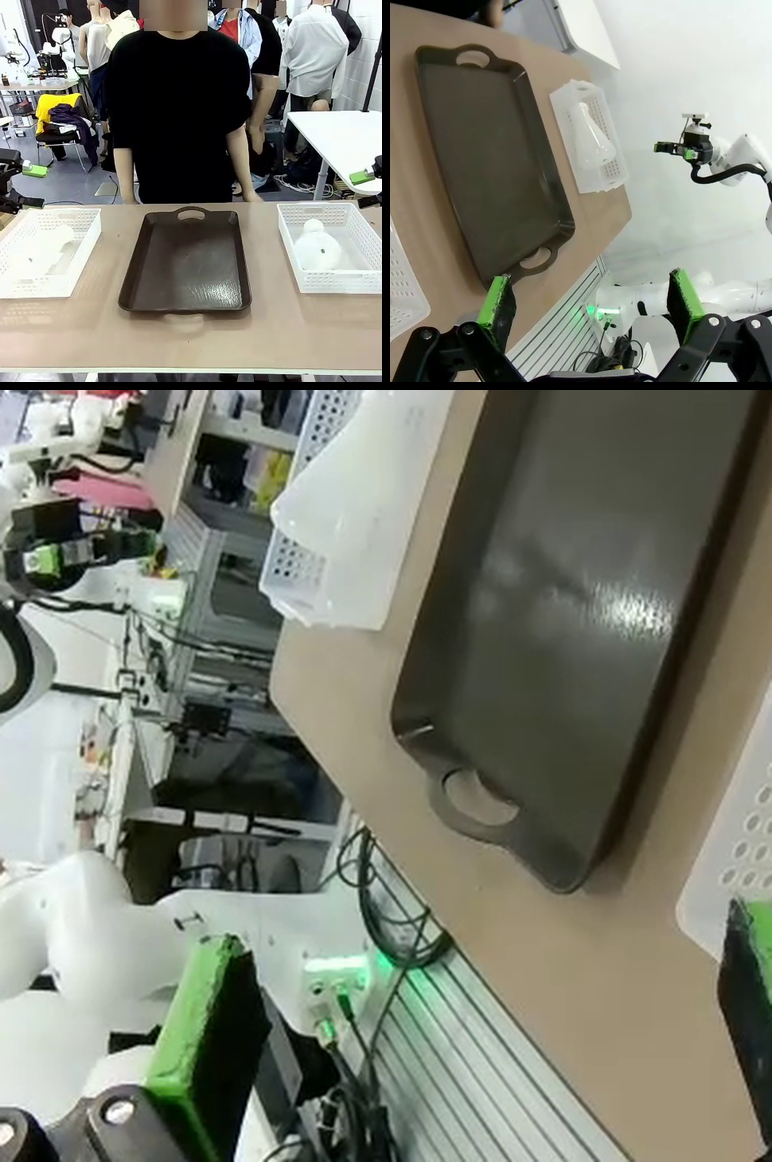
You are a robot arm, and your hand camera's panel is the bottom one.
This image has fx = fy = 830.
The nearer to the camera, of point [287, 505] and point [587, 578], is point [587, 578].
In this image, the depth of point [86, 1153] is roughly 9.1 cm.
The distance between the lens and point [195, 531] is 249.1 cm.
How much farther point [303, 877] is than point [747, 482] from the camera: 290.9 cm.
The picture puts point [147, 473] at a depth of 303.4 cm.
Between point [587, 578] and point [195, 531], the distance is 220.6 cm.
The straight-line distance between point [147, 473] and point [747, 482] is 305.2 cm.
